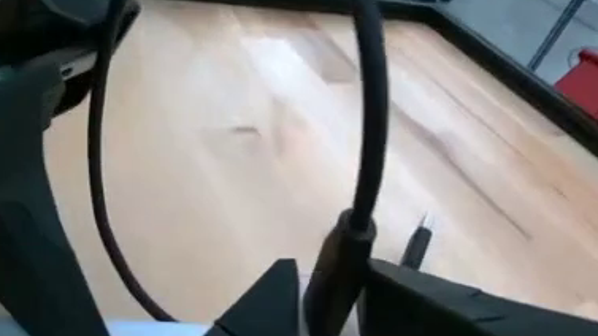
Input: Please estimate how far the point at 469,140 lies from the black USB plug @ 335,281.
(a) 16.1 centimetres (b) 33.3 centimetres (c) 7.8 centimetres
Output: b
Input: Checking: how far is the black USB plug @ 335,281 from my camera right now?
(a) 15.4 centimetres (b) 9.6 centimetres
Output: b
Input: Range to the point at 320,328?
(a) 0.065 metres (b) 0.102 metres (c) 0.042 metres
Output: b
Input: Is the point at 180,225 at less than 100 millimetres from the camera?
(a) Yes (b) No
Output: b
